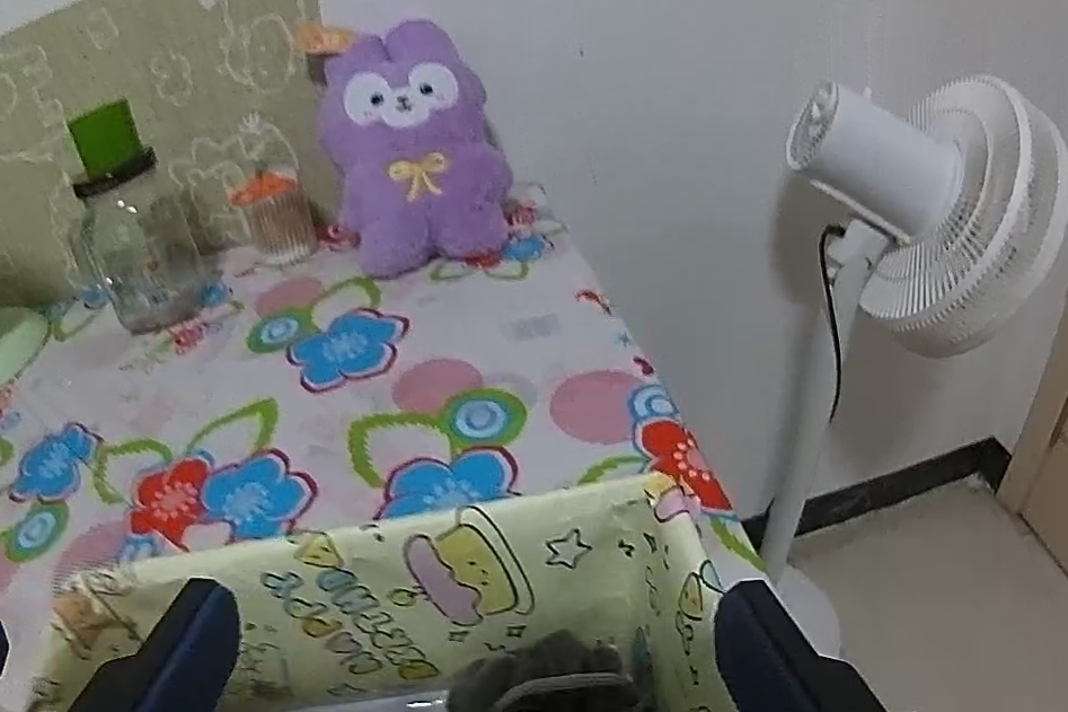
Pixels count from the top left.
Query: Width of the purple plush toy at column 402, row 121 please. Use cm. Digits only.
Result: 12.0
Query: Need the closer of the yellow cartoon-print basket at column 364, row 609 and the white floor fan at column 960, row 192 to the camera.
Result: yellow cartoon-print basket
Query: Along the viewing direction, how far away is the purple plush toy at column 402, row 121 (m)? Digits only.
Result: 0.497
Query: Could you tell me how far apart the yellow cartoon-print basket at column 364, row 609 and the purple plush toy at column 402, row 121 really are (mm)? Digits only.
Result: 402
